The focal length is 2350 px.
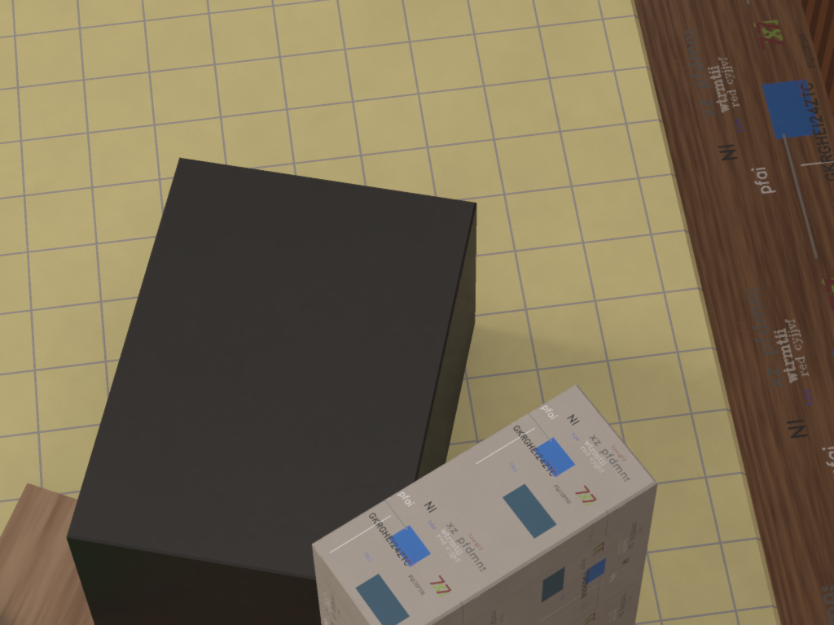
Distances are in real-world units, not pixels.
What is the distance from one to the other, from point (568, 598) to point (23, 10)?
17.00 inches

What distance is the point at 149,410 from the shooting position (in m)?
0.81

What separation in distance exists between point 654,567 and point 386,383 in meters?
0.14

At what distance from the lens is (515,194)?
0.96 m

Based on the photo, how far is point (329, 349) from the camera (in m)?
0.83

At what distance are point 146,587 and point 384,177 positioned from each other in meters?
0.23

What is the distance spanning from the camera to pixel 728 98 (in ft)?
6.55

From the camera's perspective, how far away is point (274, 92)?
3.260 ft

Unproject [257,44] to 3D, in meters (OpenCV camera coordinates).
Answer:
(-0.068, -0.115, 1.007)

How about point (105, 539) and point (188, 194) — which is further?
point (188, 194)

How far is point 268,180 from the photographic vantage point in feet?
2.83

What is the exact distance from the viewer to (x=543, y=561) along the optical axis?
2.224ft

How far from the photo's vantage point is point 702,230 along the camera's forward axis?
75.88 inches

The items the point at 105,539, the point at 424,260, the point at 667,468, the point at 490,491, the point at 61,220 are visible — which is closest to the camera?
the point at 490,491

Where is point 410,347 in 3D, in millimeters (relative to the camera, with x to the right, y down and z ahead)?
(-2, 12, 826)

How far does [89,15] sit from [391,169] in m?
0.15

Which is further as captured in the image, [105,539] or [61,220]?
[61,220]
